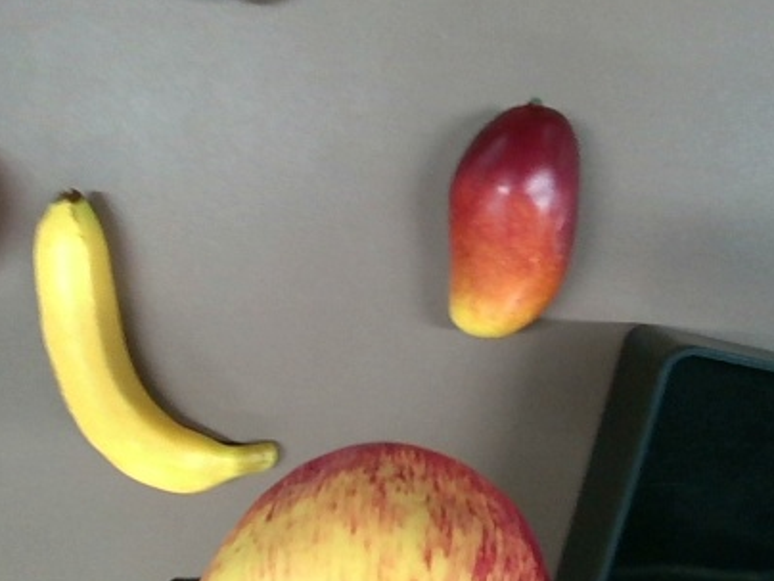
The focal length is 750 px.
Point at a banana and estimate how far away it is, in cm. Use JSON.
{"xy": [131, 430], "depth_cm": 42.2}
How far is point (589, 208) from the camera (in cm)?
41.7
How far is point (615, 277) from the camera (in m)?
0.426
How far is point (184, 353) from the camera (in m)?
0.447
